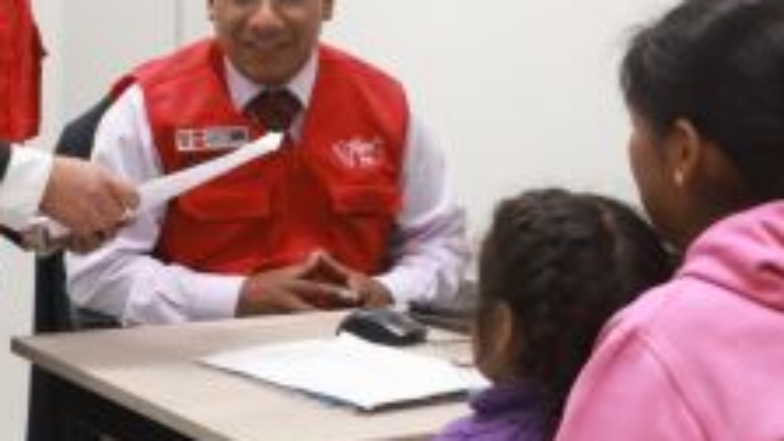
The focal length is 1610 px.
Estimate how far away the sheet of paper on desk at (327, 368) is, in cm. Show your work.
Endpoints: (205, 359), (485, 382)
Real span ≈ 32.3 cm
Span in pixels = sqrt((485 - 205)^2 + (382 - 359)^2) = 281 px
Depth = focal length * real span / span in pixels = 1610 * 32.3 / 281 = 185.1 cm
